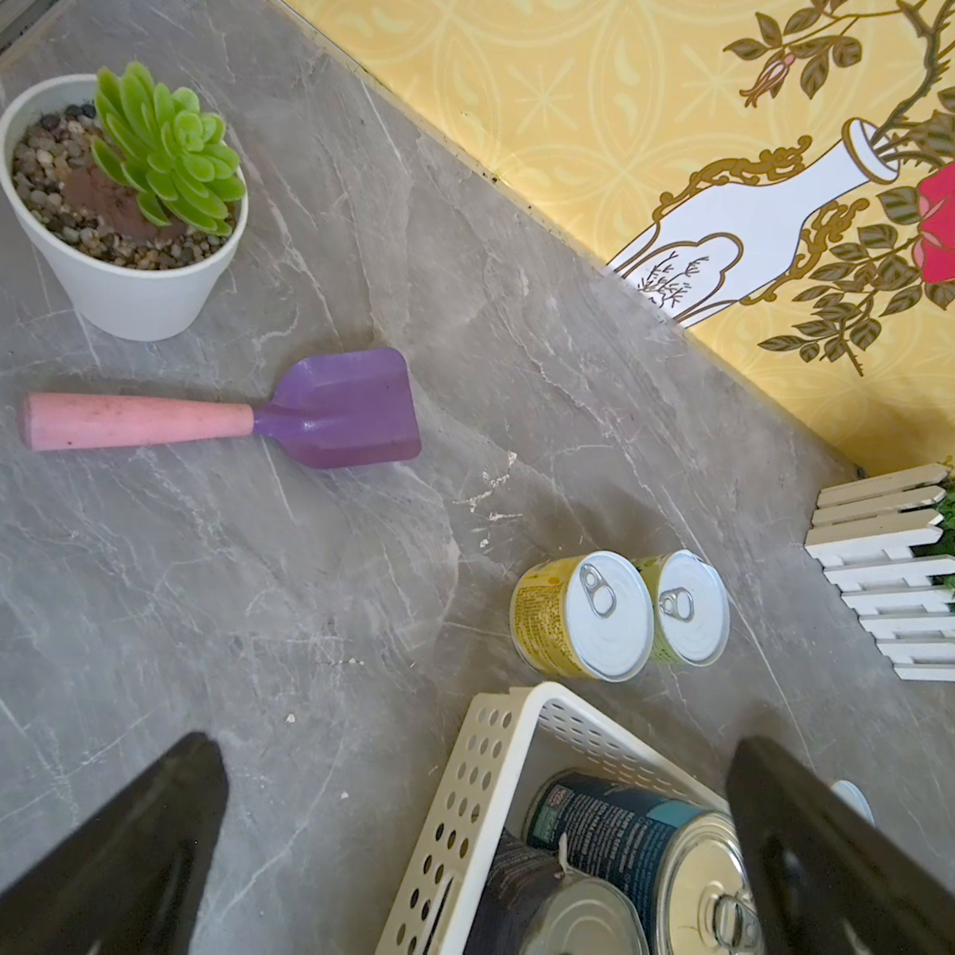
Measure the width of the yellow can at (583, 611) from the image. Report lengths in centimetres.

The physical width of the yellow can at (583, 611) comes out to 9.5 cm.

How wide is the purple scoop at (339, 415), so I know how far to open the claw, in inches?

From the image, the width of the purple scoop at (339, 415) is estimated at 2.6 in.

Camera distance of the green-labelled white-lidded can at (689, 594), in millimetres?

Seen from the camera, the green-labelled white-lidded can at (689, 594) lies at a depth of 382 mm.

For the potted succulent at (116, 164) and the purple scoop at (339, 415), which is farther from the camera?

From the camera's viewpoint, the farther of the potted succulent at (116, 164) and the purple scoop at (339, 415) is the purple scoop.

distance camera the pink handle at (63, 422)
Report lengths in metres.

The depth of the pink handle at (63, 422) is 0.244 m.

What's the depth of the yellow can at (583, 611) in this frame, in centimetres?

Along the camera's viewing axis, the yellow can at (583, 611) is 33.1 cm out.

